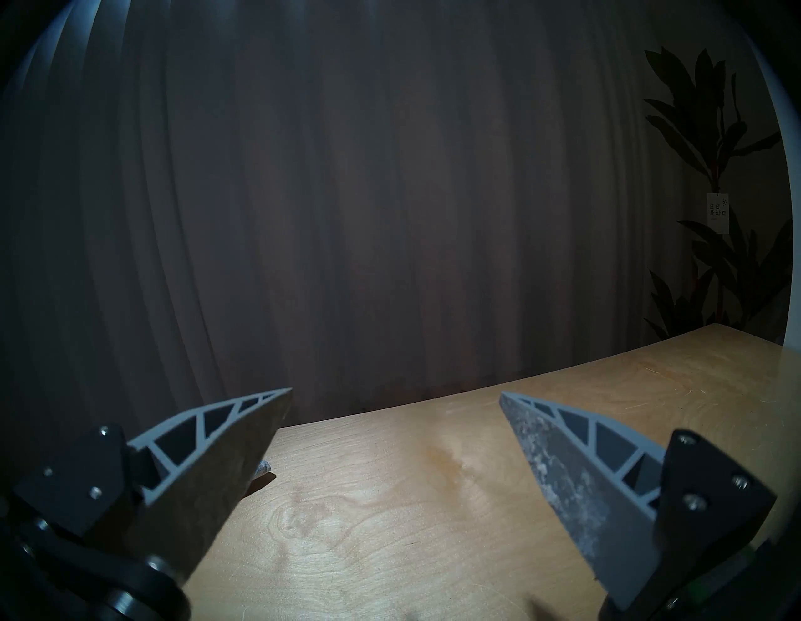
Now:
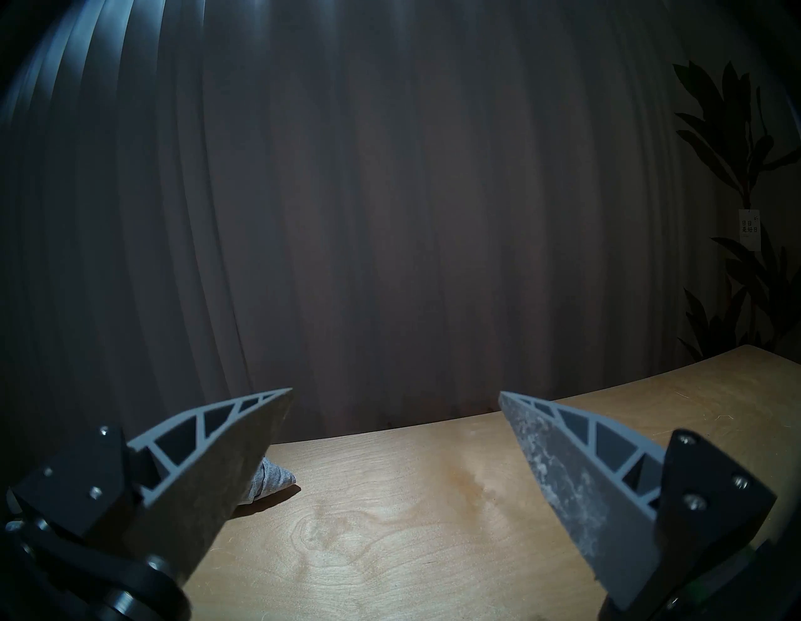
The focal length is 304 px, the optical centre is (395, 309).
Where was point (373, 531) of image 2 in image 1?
[353, 515]
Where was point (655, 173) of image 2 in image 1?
[622, 158]
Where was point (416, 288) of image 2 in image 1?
[387, 272]
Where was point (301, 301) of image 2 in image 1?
[269, 287]
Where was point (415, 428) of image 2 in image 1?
[391, 410]
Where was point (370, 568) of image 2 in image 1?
[352, 553]
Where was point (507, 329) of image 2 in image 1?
[478, 312]
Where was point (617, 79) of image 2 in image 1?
[588, 64]
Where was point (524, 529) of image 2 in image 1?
[505, 504]
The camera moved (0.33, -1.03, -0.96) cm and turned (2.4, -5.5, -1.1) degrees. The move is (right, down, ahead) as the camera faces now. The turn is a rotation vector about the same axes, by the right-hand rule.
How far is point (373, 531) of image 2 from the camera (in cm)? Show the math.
In image 1: (353, 515)
Lens distortion: too large to triangulate
Estimated depth ≈ 30.0 cm
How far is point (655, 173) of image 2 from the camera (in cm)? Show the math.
In image 1: (622, 158)
Lens distortion: too large to triangulate
Estimated depth ≈ 89.1 cm
